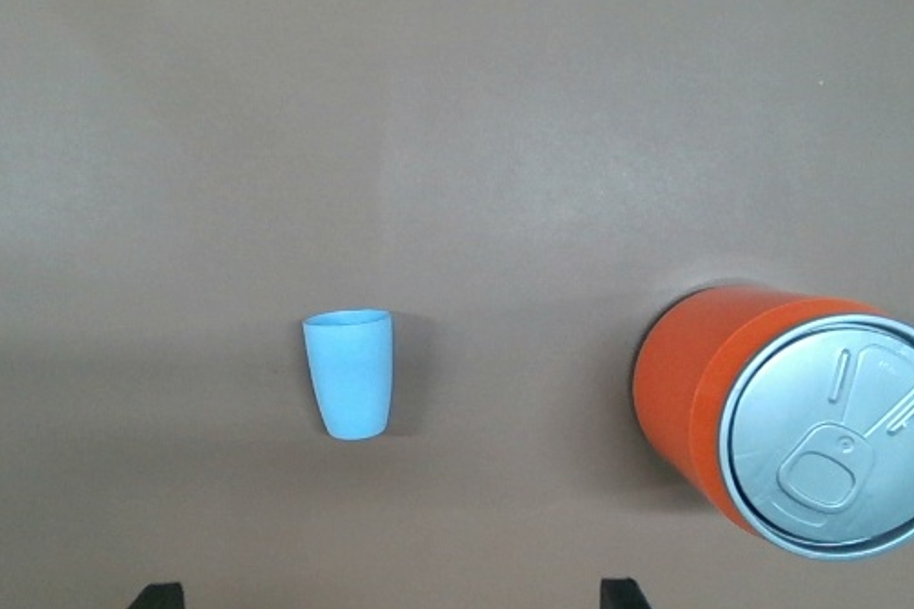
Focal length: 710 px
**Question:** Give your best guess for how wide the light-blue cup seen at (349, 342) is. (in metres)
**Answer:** Best guess: 0.070 m.

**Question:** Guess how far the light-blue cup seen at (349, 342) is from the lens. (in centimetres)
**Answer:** It's about 59.0 cm away.

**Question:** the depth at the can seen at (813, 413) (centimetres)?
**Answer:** The depth is 44.7 cm.

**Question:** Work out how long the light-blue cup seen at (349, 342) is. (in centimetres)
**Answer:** close to 11.9 cm

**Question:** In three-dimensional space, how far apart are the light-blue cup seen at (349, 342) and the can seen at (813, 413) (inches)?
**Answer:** Somewhere around 13.7 in.

